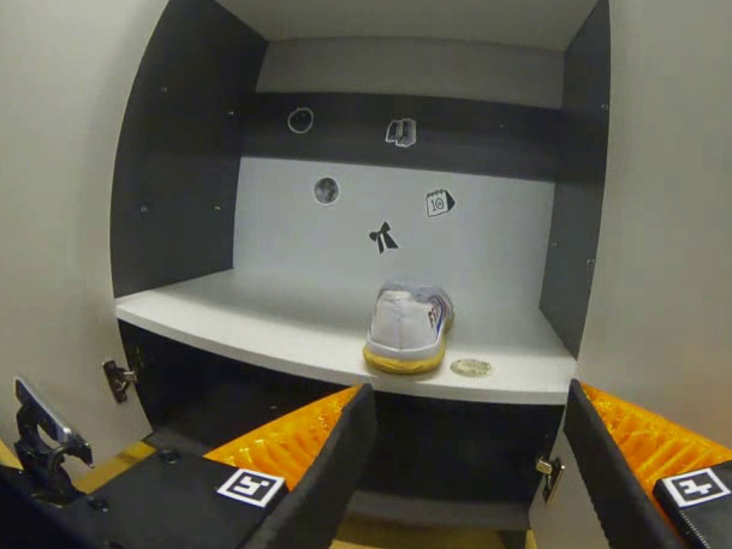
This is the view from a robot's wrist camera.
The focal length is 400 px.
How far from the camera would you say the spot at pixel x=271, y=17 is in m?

Approx. 0.440 m

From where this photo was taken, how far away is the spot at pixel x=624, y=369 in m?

Approx. 0.175 m

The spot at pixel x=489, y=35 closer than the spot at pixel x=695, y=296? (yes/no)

No

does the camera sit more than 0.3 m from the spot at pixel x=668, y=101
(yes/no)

No

